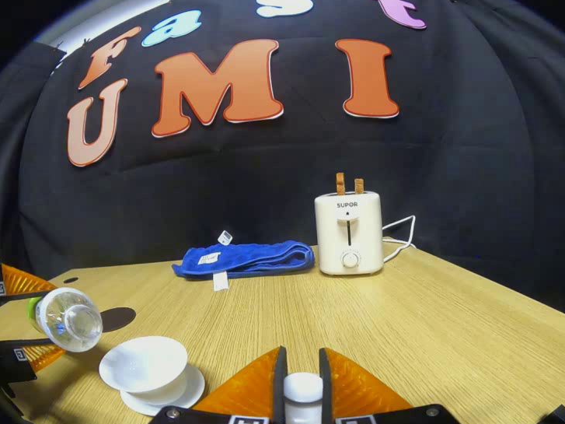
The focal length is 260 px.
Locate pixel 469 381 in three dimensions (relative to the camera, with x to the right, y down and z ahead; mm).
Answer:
(165, 161, 120)

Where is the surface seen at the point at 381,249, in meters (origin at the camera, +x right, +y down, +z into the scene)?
(0.192, 0.078, 0.449)

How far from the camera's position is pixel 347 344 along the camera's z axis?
232mm

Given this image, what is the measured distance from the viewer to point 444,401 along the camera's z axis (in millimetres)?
108

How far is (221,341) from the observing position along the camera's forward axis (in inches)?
10.49

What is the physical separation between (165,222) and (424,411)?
75.2cm

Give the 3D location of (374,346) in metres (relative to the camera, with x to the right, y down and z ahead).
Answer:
(0.099, 0.161, 0.218)

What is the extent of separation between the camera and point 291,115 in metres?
0.635

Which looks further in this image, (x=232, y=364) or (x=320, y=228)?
(x=320, y=228)

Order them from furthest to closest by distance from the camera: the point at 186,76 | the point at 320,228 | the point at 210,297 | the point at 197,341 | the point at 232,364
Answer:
the point at 186,76 → the point at 320,228 → the point at 210,297 → the point at 197,341 → the point at 232,364

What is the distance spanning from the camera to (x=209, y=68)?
59.5 centimetres

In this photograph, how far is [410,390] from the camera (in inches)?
5.40

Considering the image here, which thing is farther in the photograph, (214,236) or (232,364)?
(214,236)

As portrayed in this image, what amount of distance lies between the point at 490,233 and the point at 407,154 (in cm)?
38.0

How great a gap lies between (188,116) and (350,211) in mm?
530

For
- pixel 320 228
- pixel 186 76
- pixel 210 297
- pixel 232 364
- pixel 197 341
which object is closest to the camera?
pixel 232 364

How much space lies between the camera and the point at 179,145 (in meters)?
0.644

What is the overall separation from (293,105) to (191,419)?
0.711 m

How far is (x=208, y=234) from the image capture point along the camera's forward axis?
0.694 metres

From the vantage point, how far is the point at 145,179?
2.170 ft

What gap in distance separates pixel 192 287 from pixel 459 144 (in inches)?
34.34

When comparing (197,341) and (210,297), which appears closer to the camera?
(197,341)

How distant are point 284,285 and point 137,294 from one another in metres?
0.329
